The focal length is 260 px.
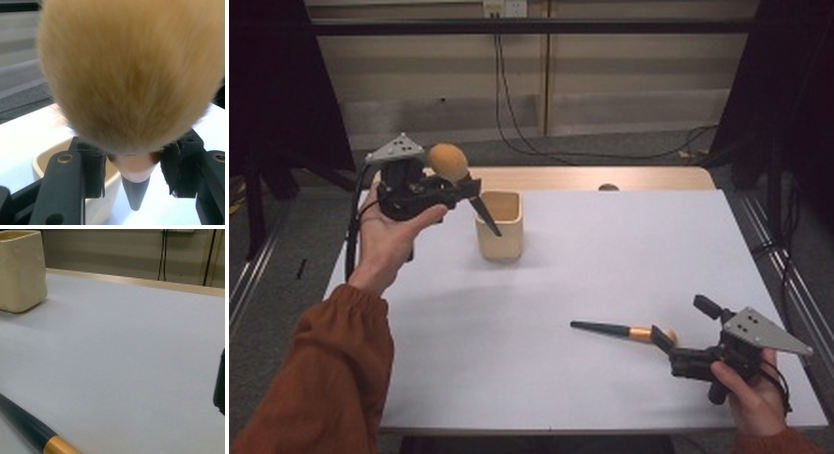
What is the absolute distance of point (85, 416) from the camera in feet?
0.681

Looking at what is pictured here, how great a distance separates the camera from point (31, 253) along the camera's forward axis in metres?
0.348

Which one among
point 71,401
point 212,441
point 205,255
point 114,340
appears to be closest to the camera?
point 212,441

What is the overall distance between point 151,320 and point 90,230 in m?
1.359

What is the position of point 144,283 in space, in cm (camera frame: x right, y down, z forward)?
(6.2, -11.7, 53.7)

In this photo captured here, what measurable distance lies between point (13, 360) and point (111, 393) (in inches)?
4.60

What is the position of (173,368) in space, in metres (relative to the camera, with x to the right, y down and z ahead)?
(0.058, 0.026, 0.266)

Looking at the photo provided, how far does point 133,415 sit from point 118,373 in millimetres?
54

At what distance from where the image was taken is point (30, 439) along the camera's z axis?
17.7 centimetres

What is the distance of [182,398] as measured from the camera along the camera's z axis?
23.1 centimetres

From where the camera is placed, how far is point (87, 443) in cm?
18.6

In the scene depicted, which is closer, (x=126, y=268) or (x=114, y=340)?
(x=114, y=340)

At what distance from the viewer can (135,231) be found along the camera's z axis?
145.1cm

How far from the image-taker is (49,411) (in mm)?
211

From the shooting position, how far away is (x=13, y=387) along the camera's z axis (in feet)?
0.764

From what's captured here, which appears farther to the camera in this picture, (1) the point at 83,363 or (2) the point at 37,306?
(2) the point at 37,306

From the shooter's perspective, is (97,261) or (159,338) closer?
(159,338)

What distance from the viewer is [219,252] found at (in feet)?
4.546

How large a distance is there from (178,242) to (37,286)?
1.205 metres

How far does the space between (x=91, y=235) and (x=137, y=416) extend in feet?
4.998

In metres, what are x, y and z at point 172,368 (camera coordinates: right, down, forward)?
(0.057, 0.026, 0.266)

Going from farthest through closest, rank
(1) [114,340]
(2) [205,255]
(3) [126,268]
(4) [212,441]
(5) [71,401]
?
(3) [126,268] → (2) [205,255] → (1) [114,340] → (5) [71,401] → (4) [212,441]

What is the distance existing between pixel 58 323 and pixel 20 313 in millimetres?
74
